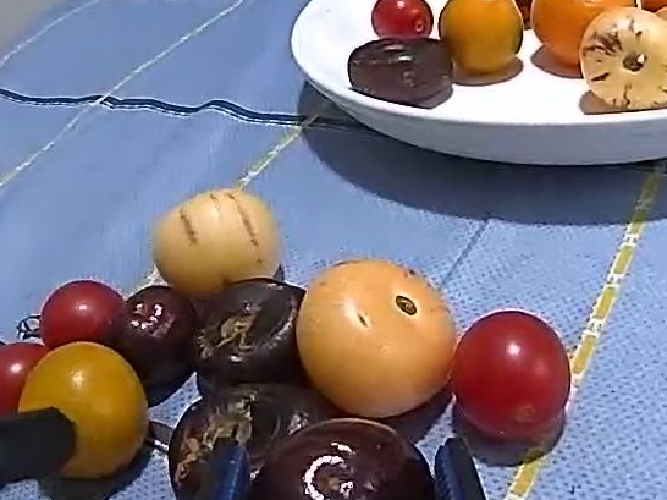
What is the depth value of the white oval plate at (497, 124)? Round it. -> 23 centimeters
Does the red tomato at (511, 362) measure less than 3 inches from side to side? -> yes
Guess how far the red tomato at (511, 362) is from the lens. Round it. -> 17 centimeters
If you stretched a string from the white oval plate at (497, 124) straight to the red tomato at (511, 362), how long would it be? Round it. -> 9 centimeters
